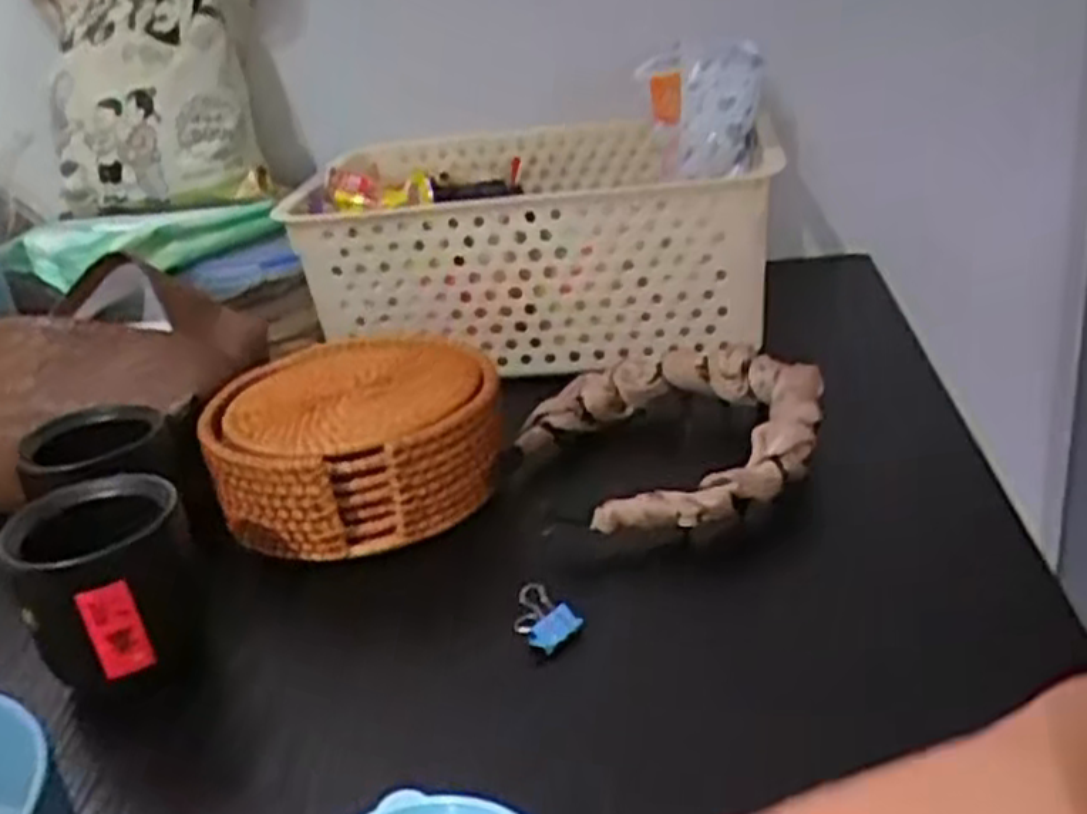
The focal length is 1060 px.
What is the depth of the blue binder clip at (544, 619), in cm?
42.7
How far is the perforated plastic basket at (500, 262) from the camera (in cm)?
71.6
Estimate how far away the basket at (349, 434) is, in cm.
53.5
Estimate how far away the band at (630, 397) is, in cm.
53.4
